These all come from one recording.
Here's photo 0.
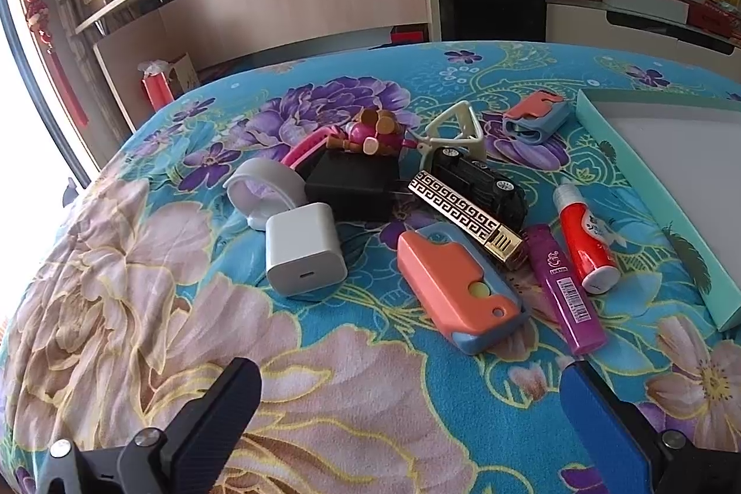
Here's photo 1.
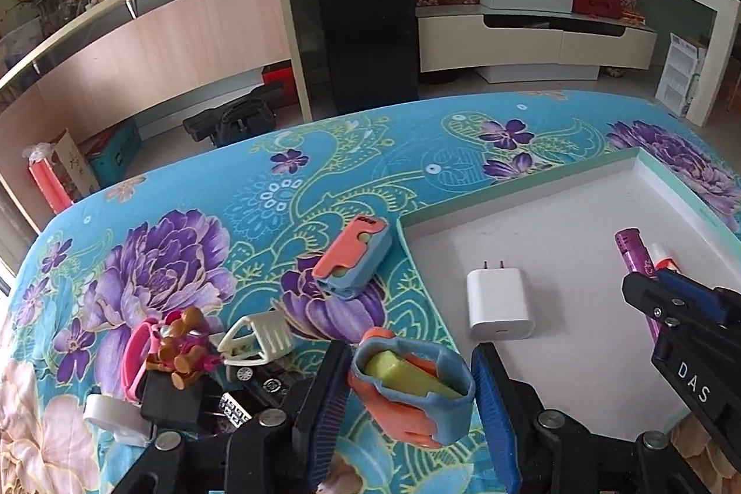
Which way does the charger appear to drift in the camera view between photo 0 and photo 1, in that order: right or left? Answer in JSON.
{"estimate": "right"}

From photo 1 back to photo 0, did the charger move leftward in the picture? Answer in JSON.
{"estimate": "yes"}

